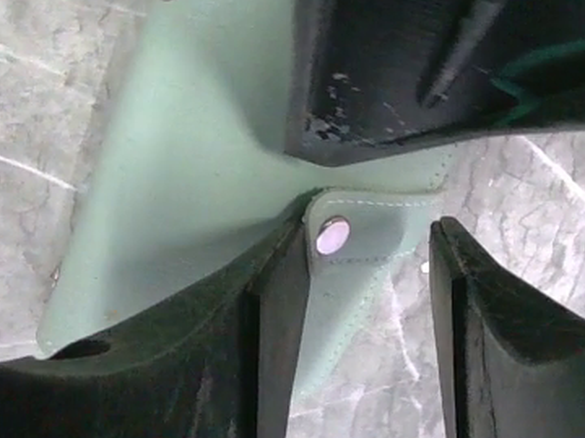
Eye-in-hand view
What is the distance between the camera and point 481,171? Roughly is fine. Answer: 18 cm
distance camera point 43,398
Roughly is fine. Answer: 5 cm
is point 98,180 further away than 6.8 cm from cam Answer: Yes
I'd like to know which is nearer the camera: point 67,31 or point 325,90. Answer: Point 325,90
